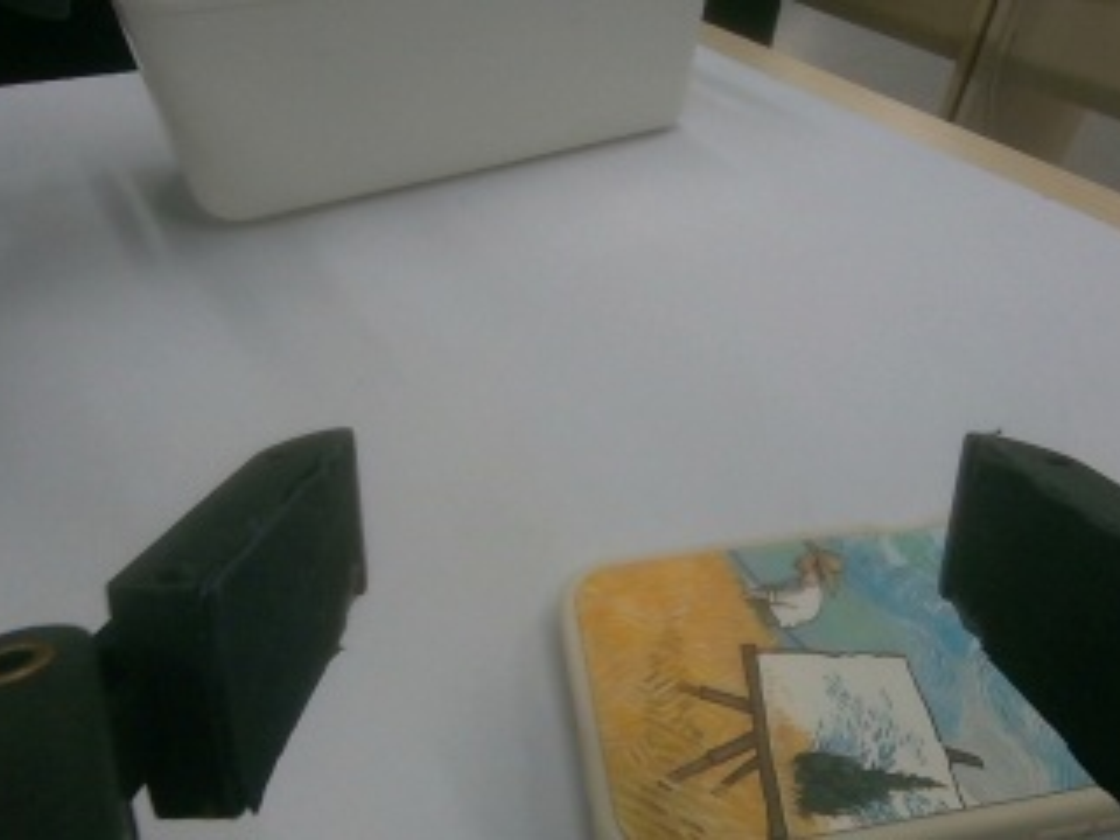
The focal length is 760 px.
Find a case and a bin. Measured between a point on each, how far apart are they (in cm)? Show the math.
Case: at (789, 698), depth ≈ 17.4 cm
Bin: at (400, 89), depth ≈ 33.3 cm
Gap in the image plane ≈ 24.5 cm
Depth gap = 33.3 − 17.4 = 15.9 cm
Straight-line distance = √(gap in the image plane² + depth gap²) = √(24.5² + 15.9²) = 29.2 cm
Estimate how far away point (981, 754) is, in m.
0.17
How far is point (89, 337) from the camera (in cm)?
27.8
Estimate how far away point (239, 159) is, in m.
0.32
